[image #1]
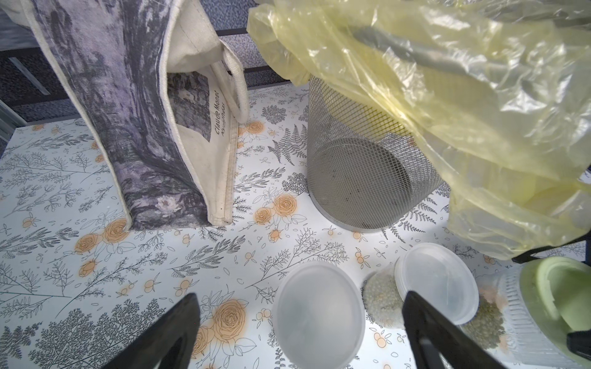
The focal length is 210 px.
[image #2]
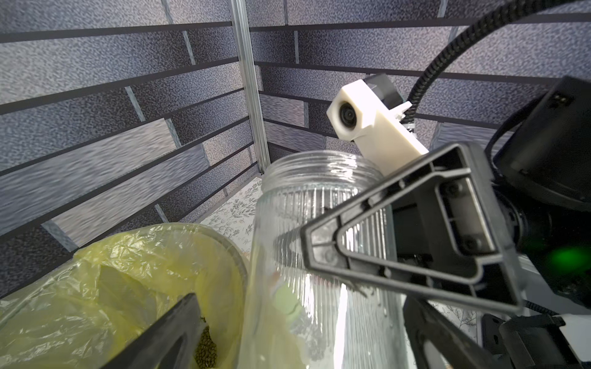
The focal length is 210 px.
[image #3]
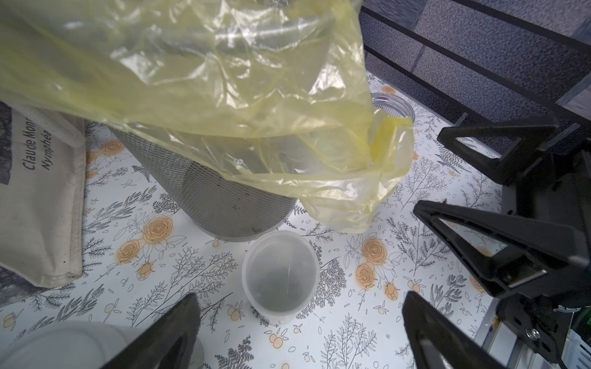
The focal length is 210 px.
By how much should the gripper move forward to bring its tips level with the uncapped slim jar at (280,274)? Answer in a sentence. Along the tool axis, the uncapped slim jar at (280,274) sits beyond the tool tip by 6.0 cm.
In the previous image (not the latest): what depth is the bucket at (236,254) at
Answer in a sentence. The bucket at (236,254) appears at a camera distance of 22.8 cm.
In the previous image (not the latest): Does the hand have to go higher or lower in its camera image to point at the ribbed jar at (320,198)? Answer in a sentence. To aim directly at the ribbed jar at (320,198), the end effector must shift, in its own camera frame, up.
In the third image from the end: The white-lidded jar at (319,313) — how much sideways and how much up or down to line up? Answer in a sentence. The in-plane displacement between the gripper axis and the white-lidded jar at (319,313) amounts to 1.2 cm right and 3.0 cm down.
